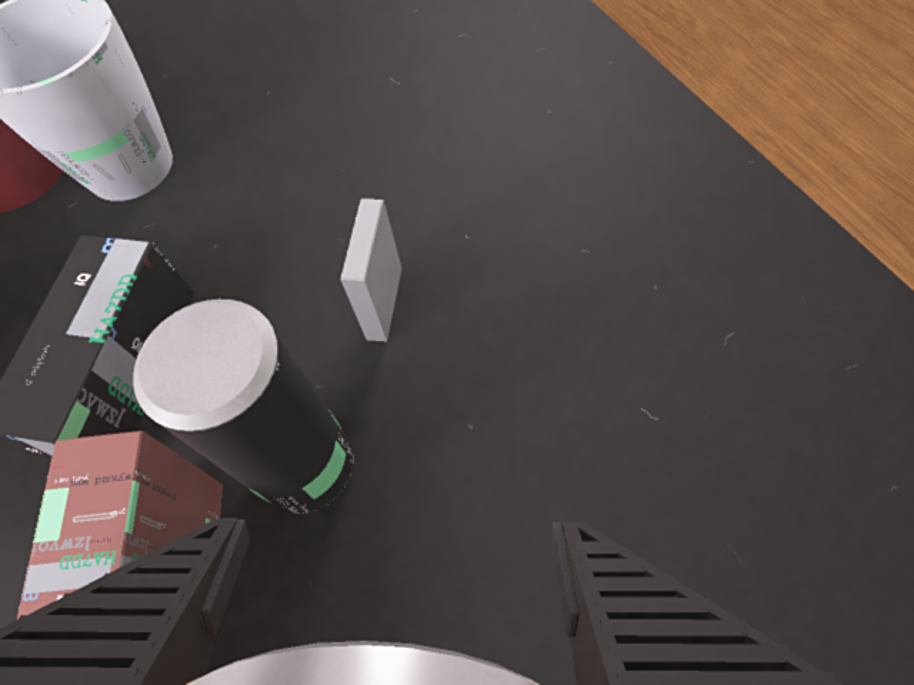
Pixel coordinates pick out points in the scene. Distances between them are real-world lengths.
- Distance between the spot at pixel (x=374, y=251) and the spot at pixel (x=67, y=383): 0.167 meters
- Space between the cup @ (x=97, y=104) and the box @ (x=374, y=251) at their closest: 0.171 meters
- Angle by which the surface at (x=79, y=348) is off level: 0°
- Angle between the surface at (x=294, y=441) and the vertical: 0°
